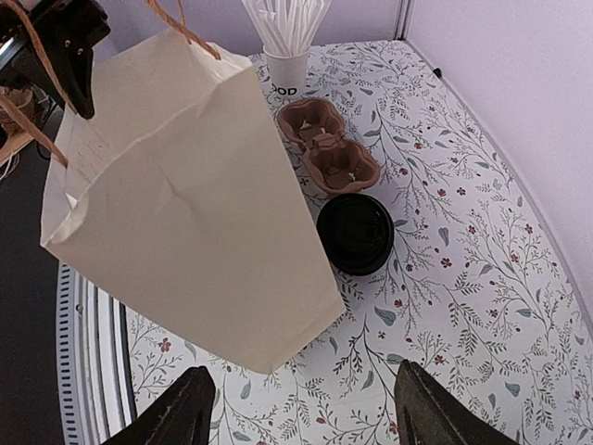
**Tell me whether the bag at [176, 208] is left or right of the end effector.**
left

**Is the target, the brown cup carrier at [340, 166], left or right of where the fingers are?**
right

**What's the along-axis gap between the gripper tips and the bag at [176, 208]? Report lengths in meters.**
0.061

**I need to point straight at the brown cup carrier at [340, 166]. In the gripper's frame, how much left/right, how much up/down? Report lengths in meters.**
0.071 right / 0.049 down

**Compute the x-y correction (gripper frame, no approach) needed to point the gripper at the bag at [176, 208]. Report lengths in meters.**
0.055 left / 0.035 up

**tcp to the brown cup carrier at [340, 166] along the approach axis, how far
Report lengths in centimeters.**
43.6

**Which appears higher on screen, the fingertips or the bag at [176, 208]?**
the bag at [176, 208]

